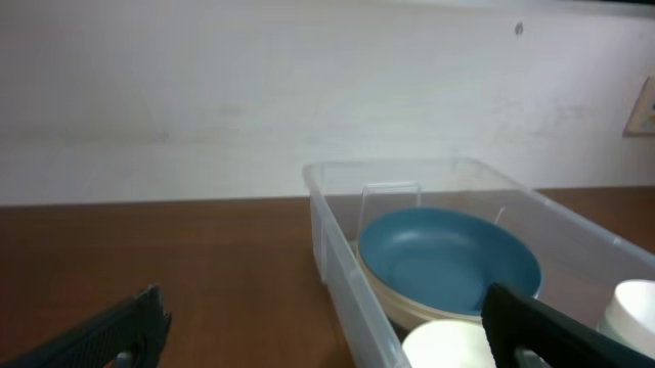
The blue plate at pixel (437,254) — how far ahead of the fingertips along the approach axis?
Around 30.0cm
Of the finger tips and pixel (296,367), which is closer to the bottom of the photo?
Pixel (296,367)
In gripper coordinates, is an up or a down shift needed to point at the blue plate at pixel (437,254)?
Down
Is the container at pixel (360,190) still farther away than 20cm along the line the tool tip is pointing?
Yep
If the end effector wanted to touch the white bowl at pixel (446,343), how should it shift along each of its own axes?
10.6cm to the right, 18.5cm down, 13.1cm forward
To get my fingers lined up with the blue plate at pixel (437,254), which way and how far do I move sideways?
15.0cm to the right
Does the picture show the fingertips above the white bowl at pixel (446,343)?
Yep
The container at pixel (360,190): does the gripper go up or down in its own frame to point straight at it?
Down
